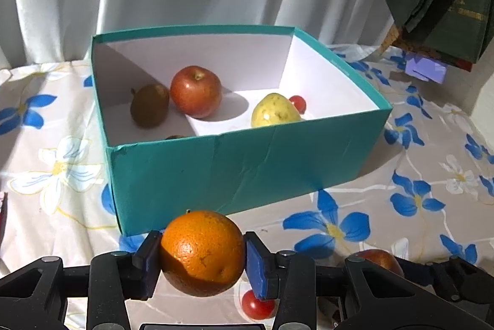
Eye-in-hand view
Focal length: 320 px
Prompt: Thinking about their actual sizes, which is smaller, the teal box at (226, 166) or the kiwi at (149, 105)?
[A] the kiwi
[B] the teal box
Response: [A]

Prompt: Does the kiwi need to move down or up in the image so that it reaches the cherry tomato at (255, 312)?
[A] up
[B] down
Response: [B]

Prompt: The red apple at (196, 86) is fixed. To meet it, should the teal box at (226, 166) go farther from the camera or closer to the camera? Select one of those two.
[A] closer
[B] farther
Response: [B]

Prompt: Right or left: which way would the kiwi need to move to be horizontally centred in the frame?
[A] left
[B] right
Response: [B]

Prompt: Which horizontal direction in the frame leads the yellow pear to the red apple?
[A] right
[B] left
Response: [B]

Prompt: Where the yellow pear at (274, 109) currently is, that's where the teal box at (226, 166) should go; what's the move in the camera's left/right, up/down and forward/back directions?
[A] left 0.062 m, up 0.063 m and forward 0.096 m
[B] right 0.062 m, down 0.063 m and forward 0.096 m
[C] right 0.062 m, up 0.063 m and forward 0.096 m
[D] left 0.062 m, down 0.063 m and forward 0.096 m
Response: [C]

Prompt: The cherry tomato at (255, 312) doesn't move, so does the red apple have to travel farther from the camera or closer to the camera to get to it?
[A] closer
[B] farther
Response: [A]

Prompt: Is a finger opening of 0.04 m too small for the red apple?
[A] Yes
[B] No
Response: [A]

